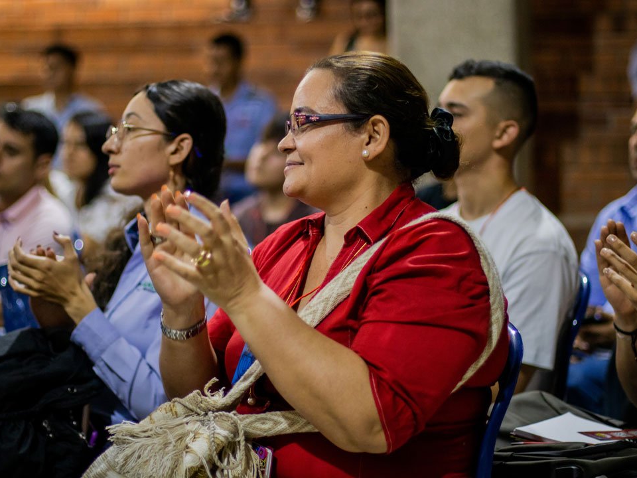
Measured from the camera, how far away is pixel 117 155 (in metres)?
2.56

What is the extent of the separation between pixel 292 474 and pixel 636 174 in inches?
94.8

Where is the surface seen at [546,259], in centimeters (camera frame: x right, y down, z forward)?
(71, 6, 256)

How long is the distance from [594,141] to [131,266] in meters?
4.37

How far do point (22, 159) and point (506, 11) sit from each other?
2519mm

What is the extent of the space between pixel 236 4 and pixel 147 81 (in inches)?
40.3

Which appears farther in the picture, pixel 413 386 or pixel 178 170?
pixel 178 170

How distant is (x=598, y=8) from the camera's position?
19.6ft

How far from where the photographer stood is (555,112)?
19.6 ft

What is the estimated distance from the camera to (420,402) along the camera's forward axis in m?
1.47

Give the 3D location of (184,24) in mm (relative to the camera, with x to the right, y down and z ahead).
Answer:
(-1163, -1862, 7080)

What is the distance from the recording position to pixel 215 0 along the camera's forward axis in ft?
23.5

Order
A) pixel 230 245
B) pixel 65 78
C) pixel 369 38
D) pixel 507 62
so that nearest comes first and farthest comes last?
pixel 230 245 → pixel 507 62 → pixel 369 38 → pixel 65 78

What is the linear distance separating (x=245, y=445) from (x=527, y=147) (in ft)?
10.3

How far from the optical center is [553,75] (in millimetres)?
5999

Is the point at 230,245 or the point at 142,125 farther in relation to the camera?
the point at 142,125

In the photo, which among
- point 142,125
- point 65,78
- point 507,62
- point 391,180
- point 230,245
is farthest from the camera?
point 65,78

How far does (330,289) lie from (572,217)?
4.60 m

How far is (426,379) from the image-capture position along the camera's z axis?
1479 mm

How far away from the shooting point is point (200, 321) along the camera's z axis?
6.11 ft

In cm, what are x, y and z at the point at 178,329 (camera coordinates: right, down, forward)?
(-32, 21, 185)

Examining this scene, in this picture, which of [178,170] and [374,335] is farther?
[178,170]

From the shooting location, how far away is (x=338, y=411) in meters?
1.44
